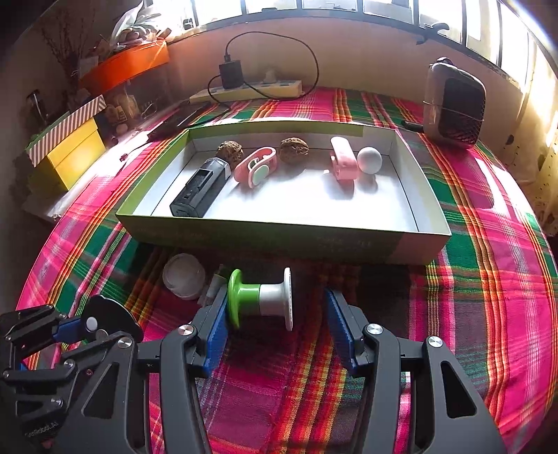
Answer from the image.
**Question:** whats closer to the camera the spot at (357, 401) or the spot at (230, 151)
Tell me briefly.
**Answer:** It's the spot at (357, 401).

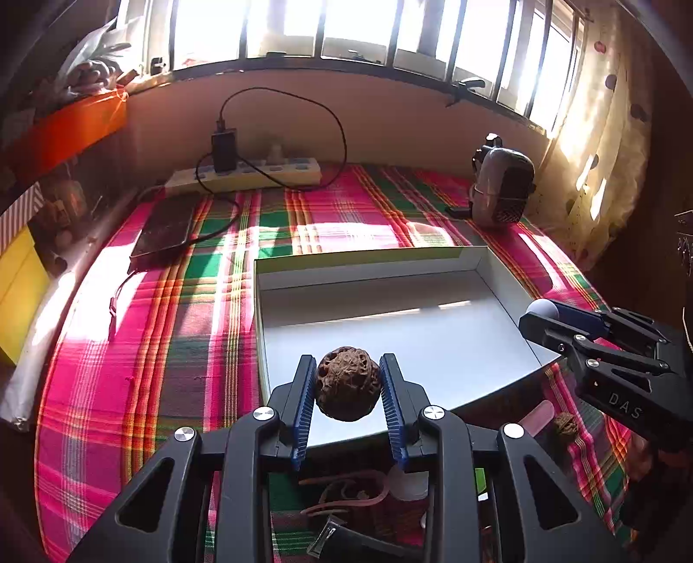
**Question:** whats closer to the camera the spot at (270, 304) or the spot at (442, 112)
Tell me briefly.
**Answer:** It's the spot at (270, 304).

